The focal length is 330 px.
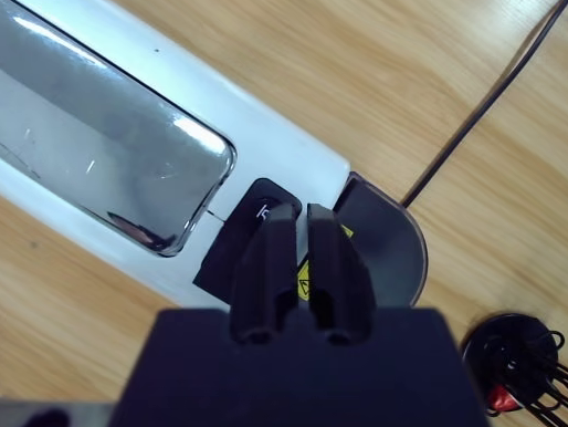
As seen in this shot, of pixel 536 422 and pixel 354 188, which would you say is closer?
pixel 354 188

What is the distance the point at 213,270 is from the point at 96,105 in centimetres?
7.1

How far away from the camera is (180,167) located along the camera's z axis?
119 mm

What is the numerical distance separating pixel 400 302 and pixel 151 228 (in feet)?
0.429

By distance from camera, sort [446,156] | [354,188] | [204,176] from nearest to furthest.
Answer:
[204,176] → [354,188] → [446,156]

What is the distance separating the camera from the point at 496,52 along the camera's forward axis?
33.5cm

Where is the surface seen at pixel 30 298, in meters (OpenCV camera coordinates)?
(-0.261, 0.087, 0.342)

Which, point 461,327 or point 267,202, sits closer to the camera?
point 267,202

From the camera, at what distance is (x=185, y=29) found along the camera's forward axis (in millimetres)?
337

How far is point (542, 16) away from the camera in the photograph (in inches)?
13.14

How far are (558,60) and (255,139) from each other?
386mm

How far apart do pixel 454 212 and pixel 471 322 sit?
4.78 inches

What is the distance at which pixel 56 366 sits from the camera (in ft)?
1.127

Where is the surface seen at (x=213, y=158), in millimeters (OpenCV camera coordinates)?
(-25, -20, 120)

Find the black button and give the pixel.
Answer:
(256, 216)

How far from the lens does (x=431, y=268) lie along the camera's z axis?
34.1 centimetres

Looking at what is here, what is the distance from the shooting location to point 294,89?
0.338 meters

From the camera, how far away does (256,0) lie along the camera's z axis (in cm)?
33.6
